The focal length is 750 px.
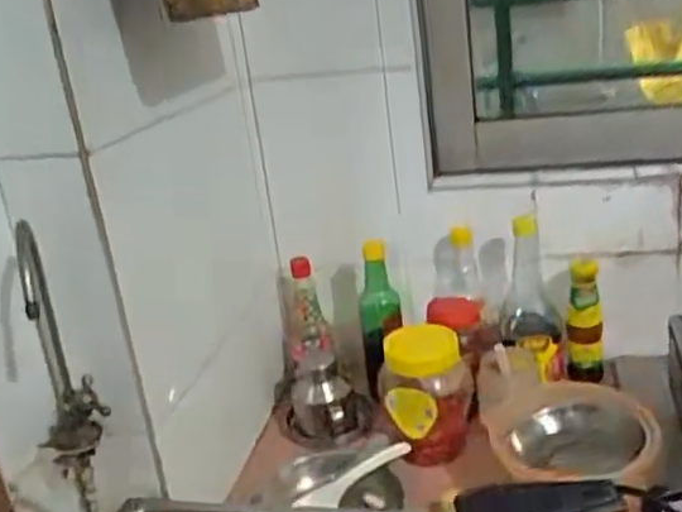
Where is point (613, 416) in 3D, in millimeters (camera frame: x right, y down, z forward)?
(313, 184, 851)

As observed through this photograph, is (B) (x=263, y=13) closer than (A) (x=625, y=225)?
Yes

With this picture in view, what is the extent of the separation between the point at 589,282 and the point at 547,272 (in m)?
0.078

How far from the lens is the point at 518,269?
1069 mm

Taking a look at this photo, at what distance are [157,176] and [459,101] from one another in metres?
0.444

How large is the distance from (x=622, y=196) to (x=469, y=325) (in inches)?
10.87

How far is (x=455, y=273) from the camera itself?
1.145m

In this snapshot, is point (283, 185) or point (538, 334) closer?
point (538, 334)

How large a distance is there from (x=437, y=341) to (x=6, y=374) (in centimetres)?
46.7

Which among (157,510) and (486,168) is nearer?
(157,510)

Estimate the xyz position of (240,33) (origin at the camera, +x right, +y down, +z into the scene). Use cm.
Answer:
(-12.3, -27.4, 91.8)

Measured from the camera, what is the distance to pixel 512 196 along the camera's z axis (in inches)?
40.69

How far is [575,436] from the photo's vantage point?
0.852m

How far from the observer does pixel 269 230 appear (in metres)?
1.150

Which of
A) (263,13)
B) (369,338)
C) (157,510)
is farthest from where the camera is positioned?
(369,338)

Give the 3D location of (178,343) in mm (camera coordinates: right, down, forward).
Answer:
(-220, 118, 1044)

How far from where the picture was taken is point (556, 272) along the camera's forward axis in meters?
1.071

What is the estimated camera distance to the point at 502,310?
110.9 centimetres

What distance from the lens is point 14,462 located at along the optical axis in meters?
0.780

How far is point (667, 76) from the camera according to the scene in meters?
1.047

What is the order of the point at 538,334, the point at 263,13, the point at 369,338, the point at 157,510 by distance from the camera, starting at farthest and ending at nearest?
the point at 369,338
the point at 538,334
the point at 263,13
the point at 157,510

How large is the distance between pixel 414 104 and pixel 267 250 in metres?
0.311

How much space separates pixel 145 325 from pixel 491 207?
1.630 ft
